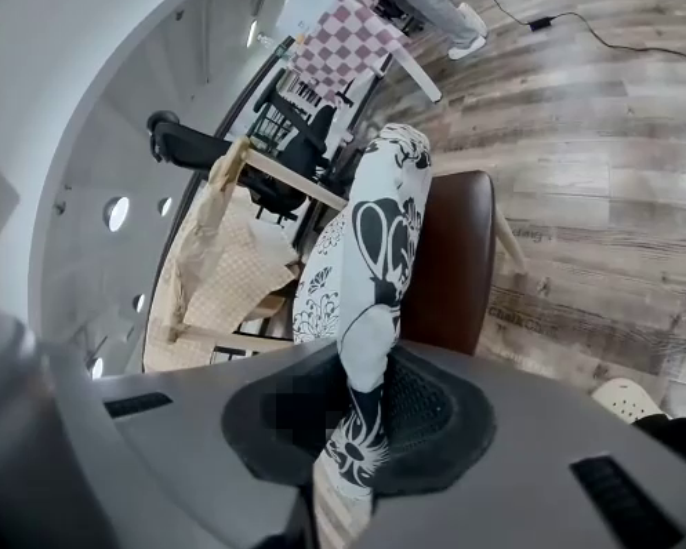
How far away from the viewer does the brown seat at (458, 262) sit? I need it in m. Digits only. 0.217
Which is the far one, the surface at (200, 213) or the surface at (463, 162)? surface at (463, 162)
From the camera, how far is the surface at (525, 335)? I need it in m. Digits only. 0.434
